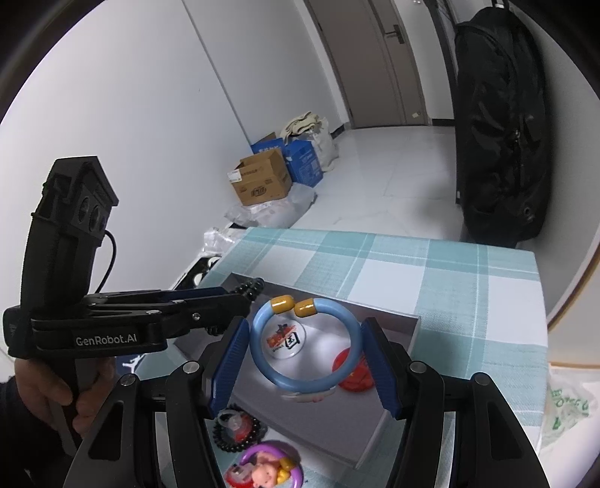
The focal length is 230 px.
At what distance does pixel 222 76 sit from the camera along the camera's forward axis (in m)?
0.949

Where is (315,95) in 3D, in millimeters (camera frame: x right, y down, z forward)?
(88, -1497, 1704)

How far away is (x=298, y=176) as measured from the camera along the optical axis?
1.250 meters

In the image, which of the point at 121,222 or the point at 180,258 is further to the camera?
the point at 180,258

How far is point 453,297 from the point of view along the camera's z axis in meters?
0.186

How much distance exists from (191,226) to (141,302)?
1.011 m

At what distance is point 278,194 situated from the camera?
1.110 meters

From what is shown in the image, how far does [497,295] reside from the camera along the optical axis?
0.536ft

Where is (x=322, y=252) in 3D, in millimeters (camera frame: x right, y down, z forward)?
(21, -10, 297)

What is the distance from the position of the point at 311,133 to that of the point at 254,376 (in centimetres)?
139.2

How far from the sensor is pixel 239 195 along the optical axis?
1.157 metres

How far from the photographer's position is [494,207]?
0.278 metres

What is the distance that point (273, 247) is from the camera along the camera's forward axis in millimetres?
338

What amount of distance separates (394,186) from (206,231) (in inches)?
40.07

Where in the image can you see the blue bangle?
(306, 347)

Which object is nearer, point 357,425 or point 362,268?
point 357,425

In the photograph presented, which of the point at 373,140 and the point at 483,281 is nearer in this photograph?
the point at 483,281

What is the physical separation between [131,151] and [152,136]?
12.3 centimetres
